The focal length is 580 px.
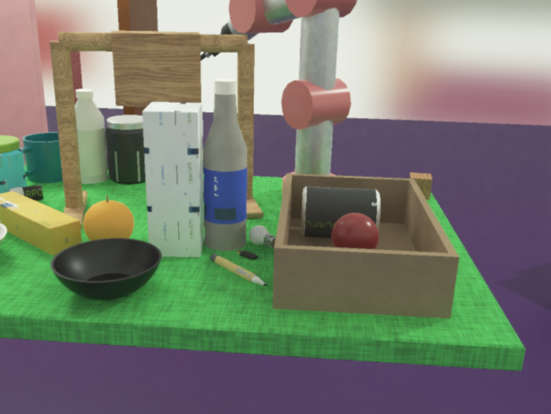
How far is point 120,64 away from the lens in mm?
865

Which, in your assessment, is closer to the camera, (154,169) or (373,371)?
(154,169)

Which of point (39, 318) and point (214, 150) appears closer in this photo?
point (39, 318)

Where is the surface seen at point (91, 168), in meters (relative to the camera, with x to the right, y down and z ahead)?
(-0.343, -0.071, 1.080)

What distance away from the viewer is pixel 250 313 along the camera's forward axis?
647 mm

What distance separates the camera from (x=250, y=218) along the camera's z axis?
92.8cm

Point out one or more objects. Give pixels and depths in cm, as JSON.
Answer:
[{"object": "bottle", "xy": [90, 139], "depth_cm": 106.3}, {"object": "battery", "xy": [29, 191], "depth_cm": 97.0}, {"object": "jar", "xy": [126, 149], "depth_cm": 106.2}]

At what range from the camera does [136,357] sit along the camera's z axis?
166.0 cm

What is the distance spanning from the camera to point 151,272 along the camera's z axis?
659 millimetres

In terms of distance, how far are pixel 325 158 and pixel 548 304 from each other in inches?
55.78

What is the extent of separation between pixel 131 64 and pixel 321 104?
1.004ft

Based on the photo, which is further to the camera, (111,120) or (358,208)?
(111,120)

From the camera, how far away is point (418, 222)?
805 millimetres

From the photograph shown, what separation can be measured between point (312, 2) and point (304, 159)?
25.6 cm

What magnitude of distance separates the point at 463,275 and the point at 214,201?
343mm

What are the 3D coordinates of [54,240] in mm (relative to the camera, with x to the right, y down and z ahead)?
(-295, 44, 774)

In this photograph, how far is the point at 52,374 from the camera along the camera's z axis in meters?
1.573

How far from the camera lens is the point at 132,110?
2.388 meters
